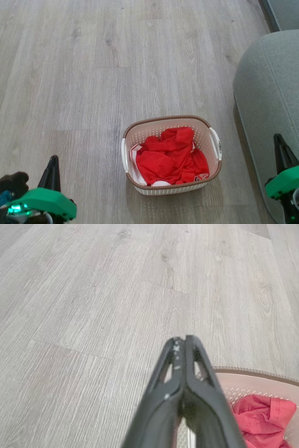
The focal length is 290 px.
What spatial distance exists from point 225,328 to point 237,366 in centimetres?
13.1

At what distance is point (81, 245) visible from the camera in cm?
91.0

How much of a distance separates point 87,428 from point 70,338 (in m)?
0.217

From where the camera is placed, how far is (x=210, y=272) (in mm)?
986

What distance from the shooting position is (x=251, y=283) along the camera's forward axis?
3.303 ft

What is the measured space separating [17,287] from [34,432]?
0.381 meters

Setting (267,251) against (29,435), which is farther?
(267,251)

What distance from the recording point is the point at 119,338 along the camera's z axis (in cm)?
71.6

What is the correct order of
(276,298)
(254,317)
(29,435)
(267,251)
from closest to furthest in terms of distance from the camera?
1. (29,435)
2. (254,317)
3. (276,298)
4. (267,251)

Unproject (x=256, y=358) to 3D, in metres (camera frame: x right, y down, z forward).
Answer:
(0.297, 0.063, 0.768)

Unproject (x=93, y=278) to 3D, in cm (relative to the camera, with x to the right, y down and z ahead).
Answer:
(-15.8, -16.6, 82.8)

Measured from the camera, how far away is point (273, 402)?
55.1 centimetres

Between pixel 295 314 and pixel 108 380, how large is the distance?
2.289 ft

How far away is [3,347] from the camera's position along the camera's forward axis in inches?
25.23

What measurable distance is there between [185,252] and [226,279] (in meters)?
0.186

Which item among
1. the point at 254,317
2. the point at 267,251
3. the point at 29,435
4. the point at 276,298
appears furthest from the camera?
the point at 267,251

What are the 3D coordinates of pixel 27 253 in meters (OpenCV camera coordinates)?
(-0.343, -0.234, 0.832)

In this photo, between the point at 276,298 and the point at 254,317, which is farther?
the point at 276,298

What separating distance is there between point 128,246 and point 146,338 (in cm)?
39.5

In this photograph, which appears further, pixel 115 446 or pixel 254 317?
pixel 254 317

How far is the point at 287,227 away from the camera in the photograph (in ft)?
4.765

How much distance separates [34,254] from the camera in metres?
0.839

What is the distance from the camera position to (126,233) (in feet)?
3.325
